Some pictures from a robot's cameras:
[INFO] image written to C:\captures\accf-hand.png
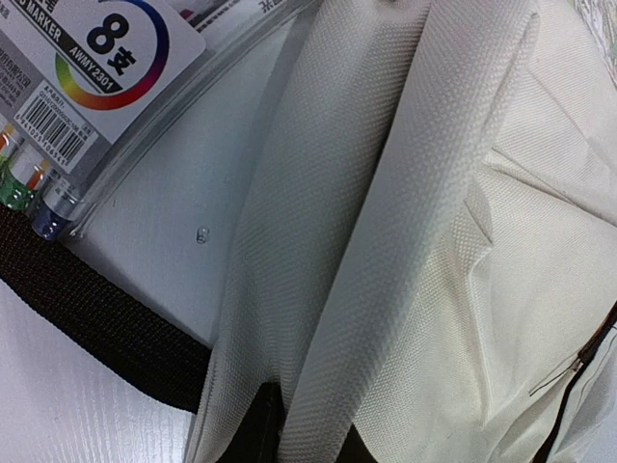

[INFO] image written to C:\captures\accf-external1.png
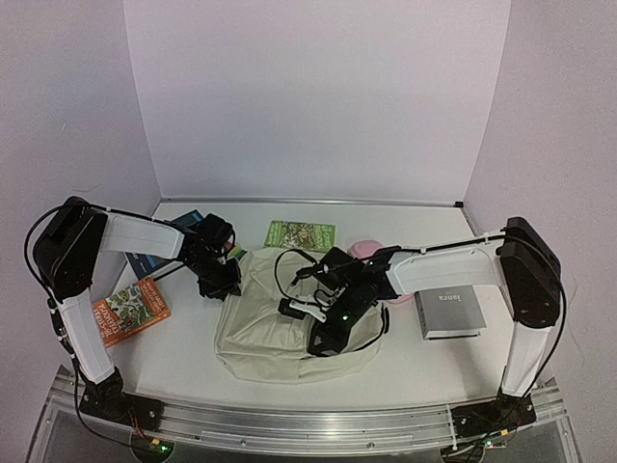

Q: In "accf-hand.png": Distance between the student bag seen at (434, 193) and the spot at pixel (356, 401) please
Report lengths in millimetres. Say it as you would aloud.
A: forty-four millimetres
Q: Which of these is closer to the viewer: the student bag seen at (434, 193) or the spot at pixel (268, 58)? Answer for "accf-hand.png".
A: the student bag seen at (434, 193)
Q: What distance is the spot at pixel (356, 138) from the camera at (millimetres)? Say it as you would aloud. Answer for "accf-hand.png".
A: seventy millimetres
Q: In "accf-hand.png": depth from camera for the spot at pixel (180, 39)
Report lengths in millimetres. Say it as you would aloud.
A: sixty-six millimetres
